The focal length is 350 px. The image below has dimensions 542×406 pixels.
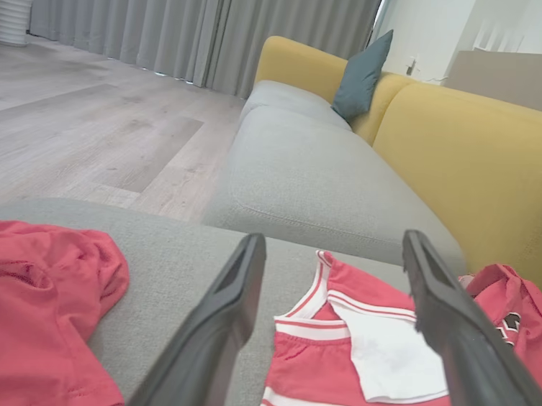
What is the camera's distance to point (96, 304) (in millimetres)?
266

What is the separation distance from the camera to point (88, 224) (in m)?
0.426

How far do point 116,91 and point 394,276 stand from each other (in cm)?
249.7

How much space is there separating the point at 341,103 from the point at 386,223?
1414 mm

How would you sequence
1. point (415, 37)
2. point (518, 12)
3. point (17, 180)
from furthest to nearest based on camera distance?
point (415, 37)
point (518, 12)
point (17, 180)

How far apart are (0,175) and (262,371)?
1235mm

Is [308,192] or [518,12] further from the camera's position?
[518,12]

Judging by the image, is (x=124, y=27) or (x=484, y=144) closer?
(x=484, y=144)

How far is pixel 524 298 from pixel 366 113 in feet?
5.099

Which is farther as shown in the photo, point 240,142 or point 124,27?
point 124,27

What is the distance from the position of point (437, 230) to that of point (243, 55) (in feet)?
10.576

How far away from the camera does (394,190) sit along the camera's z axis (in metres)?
0.921

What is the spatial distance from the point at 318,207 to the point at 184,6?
132.10 inches

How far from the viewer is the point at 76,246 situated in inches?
12.03

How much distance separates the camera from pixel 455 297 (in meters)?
0.071

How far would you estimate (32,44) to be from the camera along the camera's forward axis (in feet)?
10.273

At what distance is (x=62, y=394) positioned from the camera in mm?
211

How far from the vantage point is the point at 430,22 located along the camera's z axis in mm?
2075

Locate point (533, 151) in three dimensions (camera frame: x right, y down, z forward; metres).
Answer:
(0.555, -0.113, 0.665)

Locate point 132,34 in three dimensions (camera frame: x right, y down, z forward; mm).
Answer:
(-1268, -1562, 3513)

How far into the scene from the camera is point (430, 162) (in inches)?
41.82

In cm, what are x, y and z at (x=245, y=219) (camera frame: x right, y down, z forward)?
(-4.3, 3.0, 65.0)

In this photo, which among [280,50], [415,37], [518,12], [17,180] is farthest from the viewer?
[280,50]
